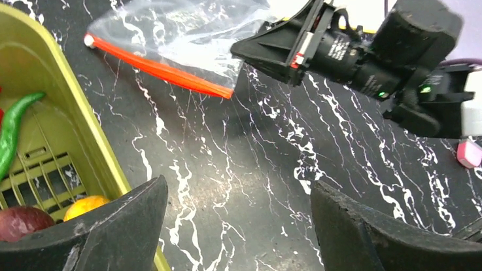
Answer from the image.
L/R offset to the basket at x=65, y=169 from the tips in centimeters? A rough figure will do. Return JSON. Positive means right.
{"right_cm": -22}
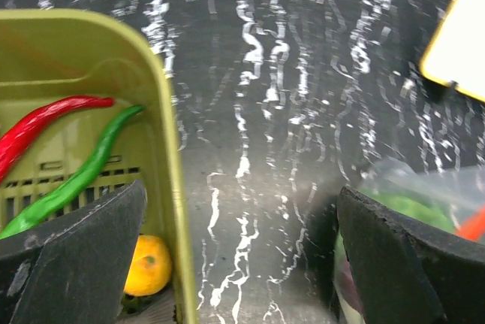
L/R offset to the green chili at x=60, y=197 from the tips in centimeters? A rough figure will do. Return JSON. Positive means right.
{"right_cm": -18}
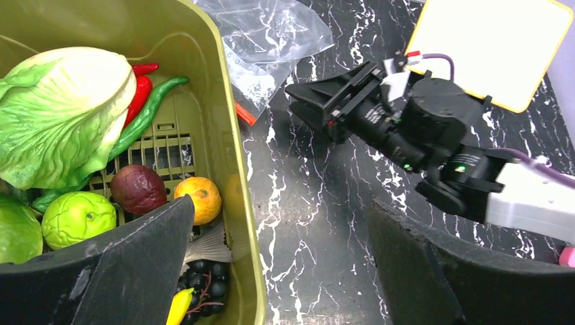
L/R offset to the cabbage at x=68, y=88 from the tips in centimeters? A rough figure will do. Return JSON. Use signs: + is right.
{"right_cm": -21}
